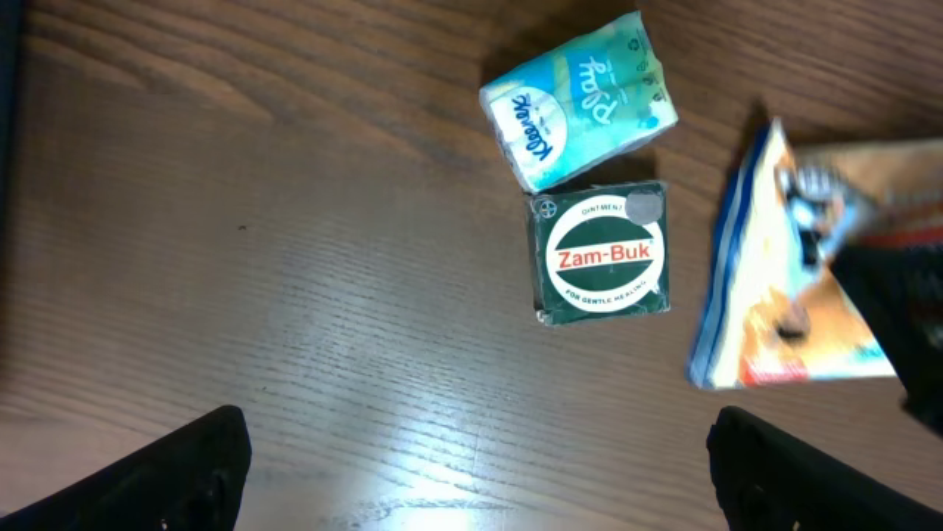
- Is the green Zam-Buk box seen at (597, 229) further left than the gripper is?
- No.
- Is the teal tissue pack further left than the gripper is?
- No.
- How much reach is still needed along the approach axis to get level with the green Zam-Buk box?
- 13.6 centimetres.
